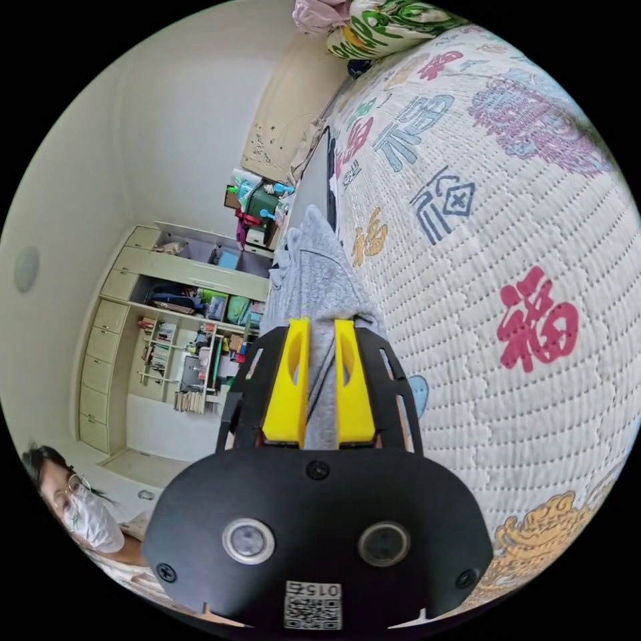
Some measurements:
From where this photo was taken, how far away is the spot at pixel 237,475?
around 4.2 cm
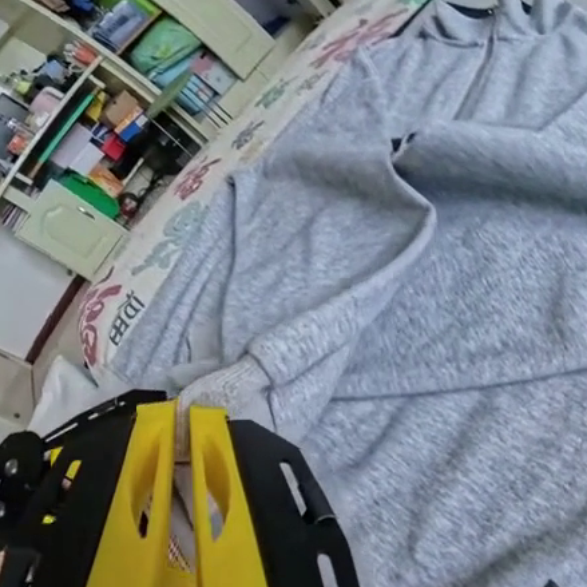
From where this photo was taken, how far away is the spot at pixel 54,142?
around 295.0 cm
